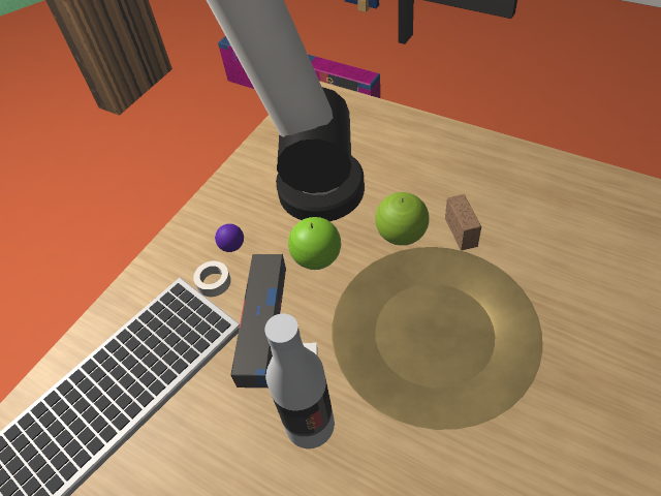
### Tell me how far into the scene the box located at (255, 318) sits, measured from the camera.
~0.760 meters

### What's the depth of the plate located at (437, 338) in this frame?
~0.757 meters

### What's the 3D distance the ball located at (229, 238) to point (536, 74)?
~2.158 meters

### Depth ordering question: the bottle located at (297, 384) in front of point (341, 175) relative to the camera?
Yes

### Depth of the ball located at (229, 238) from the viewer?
~0.848 meters

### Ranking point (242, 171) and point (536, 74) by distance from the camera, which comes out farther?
Point (536, 74)

